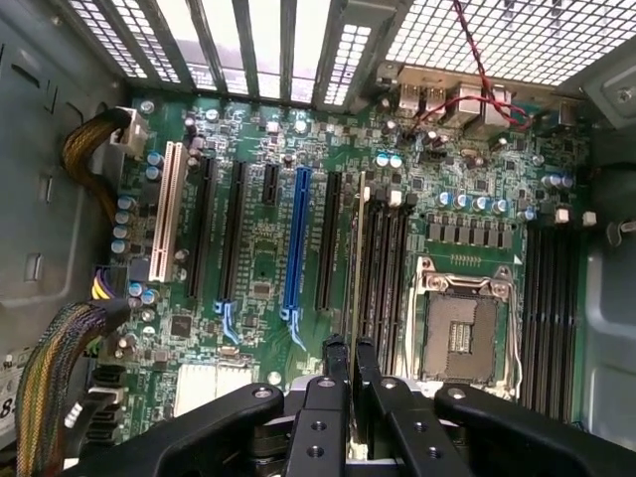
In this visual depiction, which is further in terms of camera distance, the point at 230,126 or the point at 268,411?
the point at 230,126

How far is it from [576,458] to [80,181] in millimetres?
227

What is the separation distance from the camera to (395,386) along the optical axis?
113 mm

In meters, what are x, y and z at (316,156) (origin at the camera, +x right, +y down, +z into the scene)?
(-0.001, -0.058, 0.262)

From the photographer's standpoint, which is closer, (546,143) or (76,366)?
(76,366)

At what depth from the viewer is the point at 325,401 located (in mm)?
100

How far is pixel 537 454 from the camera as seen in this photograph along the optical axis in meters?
0.083

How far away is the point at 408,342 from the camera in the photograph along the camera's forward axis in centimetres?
25.6

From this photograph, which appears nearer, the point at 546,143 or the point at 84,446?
the point at 84,446

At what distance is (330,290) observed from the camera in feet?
0.836

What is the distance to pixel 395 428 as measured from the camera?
8.7 cm

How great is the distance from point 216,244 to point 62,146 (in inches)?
3.86

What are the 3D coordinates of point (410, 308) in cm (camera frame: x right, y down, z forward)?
(6.2, 4.3, 25.9)

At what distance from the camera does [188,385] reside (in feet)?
0.764

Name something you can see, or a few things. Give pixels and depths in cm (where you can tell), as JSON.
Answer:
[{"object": "ram", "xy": [355, 249]}, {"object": "empty CPU socket", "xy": [461, 333], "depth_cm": 26.1}]

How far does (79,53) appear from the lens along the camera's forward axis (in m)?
0.200

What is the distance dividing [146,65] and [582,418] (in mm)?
358

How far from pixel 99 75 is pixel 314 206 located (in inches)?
5.79
